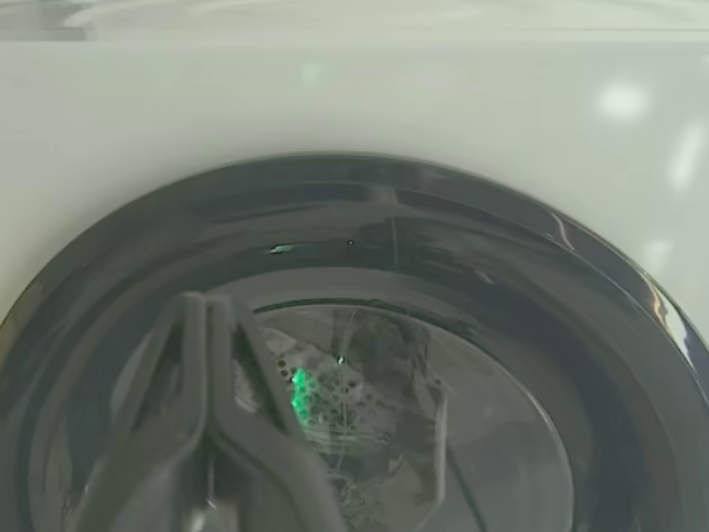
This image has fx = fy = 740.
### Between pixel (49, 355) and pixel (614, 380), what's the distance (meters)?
0.298 meters

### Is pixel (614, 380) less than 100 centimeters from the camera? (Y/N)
Y

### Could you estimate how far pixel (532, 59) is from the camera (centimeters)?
36.2 centimeters

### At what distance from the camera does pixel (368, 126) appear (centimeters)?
37.3 centimeters

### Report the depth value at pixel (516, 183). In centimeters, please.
38.7 centimeters

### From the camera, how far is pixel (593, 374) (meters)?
0.424 meters

